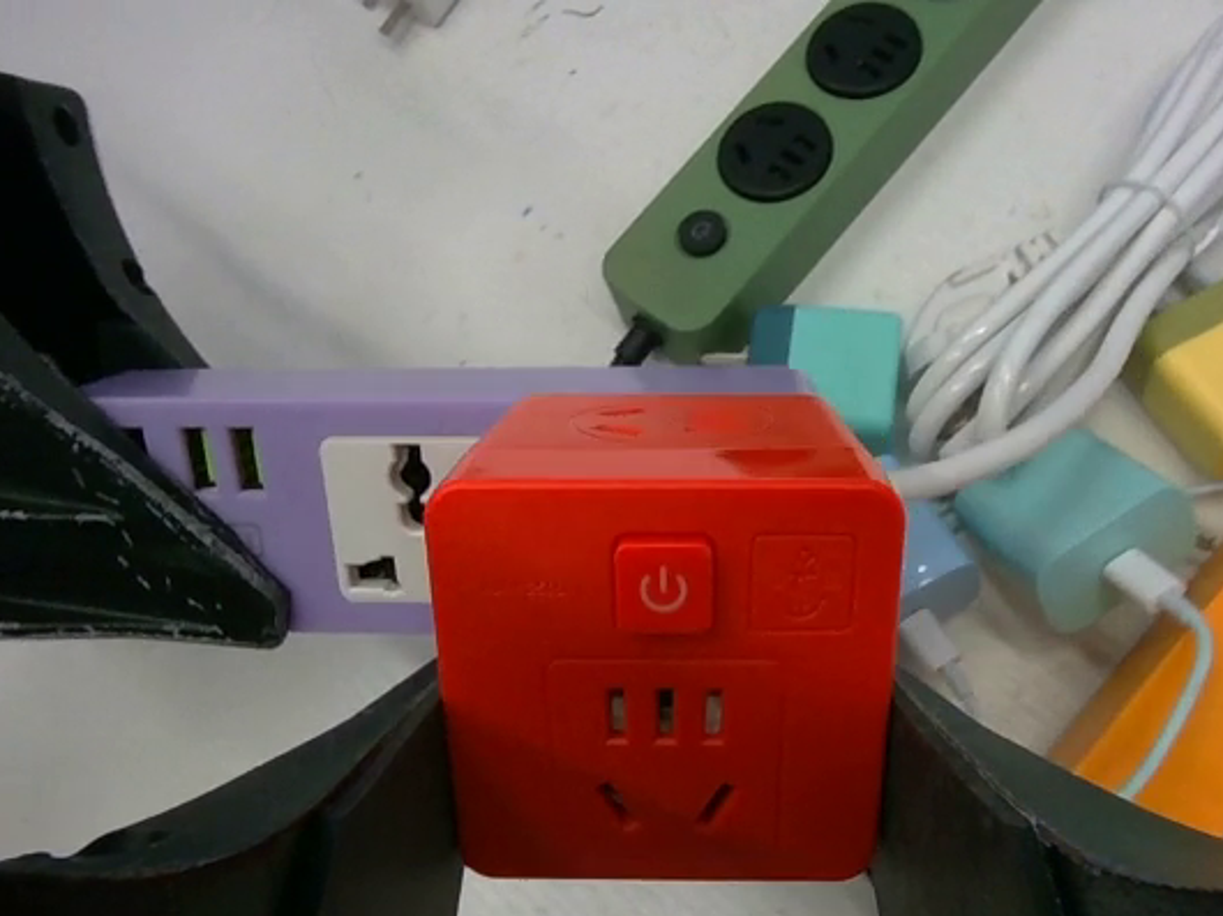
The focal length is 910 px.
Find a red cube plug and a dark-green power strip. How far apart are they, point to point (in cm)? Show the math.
Red cube plug: at (668, 571), depth: about 10.9 cm
Dark-green power strip: at (852, 98), depth: about 28.2 cm
Gap in the image plane: about 15.8 cm
Depth gap = 28.2 - 10.9 = 17.3 cm
Distance = sqrt(gap in the image plane^2 + depth gap^2) = sqrt(15.8^2 + 17.3^2) = 23.4 cm
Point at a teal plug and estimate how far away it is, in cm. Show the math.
Pixel: (1078, 506)
Opposite edges: (1010, 567), (1153, 473)
Span in the image = sqrt((1153 - 1010)^2 + (567 - 473)^2) = 171 px
Physical span: about 4.0 cm
Distance from the camera = focal length * physical span / span in the image = 910 * 4.0 / 171 = 21.3 cm
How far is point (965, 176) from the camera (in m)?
0.300
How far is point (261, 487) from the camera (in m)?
0.171
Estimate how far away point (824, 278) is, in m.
0.301
